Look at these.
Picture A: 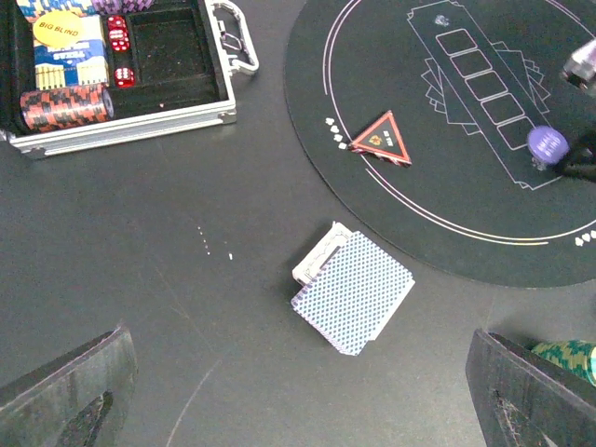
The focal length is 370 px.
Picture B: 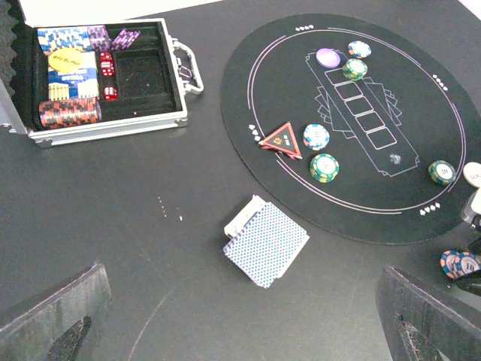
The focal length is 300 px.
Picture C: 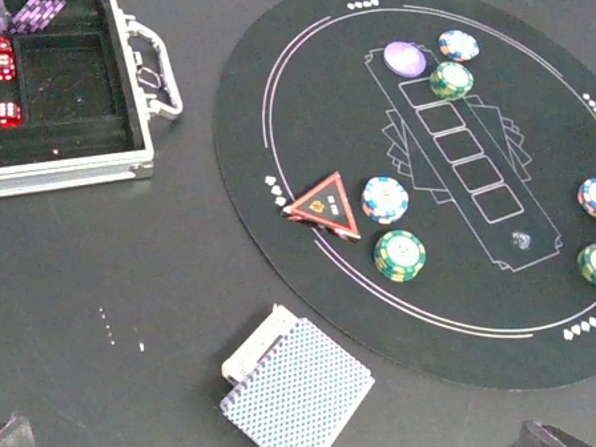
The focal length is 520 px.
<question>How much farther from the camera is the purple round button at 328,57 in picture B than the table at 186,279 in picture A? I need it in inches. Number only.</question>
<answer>8.9</answer>
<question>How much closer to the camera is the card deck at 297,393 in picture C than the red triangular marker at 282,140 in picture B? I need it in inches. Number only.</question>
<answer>4.0</answer>
